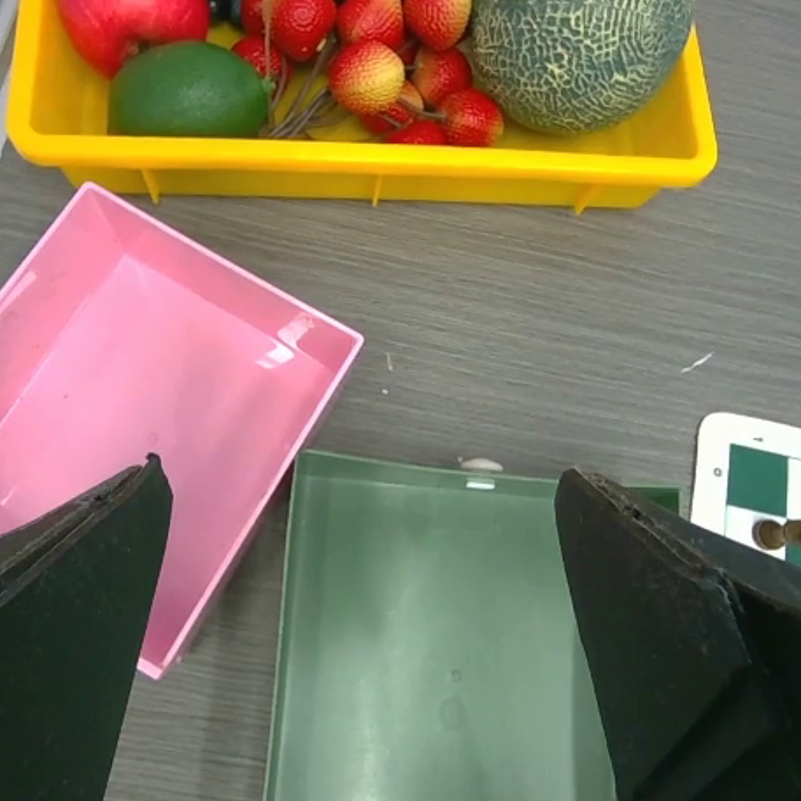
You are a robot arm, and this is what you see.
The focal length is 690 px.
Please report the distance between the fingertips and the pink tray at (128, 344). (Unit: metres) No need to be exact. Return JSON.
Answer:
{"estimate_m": 0.27}
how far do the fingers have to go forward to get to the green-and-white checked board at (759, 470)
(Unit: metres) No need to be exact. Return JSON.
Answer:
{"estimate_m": 0.14}
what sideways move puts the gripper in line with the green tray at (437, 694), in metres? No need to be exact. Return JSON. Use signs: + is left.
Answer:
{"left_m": -0.03}
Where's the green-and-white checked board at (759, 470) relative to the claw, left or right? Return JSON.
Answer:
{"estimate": "right"}
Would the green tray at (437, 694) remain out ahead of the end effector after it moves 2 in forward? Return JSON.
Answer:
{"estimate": false}
